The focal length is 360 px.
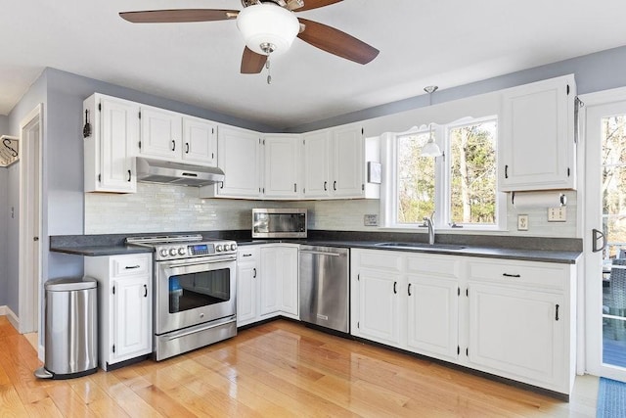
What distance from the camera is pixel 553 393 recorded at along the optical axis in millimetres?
2332

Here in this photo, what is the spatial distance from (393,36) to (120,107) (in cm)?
234

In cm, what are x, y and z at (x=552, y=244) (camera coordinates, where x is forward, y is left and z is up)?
(281, -188, -28)

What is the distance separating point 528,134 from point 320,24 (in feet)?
6.01

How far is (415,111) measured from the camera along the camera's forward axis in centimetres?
333

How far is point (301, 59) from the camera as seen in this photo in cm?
285

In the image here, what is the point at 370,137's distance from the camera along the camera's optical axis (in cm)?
370

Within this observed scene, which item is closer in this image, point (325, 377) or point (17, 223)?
point (325, 377)

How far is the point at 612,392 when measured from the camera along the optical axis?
2.42 meters

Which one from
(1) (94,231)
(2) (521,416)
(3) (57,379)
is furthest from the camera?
(1) (94,231)

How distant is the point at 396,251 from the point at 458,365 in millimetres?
984

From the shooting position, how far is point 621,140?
2670mm

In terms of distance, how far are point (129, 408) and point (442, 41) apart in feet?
10.5

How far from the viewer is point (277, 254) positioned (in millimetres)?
4043

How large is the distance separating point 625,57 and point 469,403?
2.67 metres

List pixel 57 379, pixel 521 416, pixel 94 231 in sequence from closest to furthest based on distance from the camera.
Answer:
1. pixel 521 416
2. pixel 57 379
3. pixel 94 231

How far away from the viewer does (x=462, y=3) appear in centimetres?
211

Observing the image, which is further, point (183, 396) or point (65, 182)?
point (65, 182)

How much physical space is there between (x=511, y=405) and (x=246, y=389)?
67.7 inches

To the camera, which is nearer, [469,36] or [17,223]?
[469,36]

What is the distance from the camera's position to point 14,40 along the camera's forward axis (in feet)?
8.34

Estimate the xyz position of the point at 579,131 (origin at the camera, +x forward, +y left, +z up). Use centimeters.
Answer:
(273, -203, 59)

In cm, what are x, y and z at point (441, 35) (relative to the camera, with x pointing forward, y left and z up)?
(246, -88, 119)
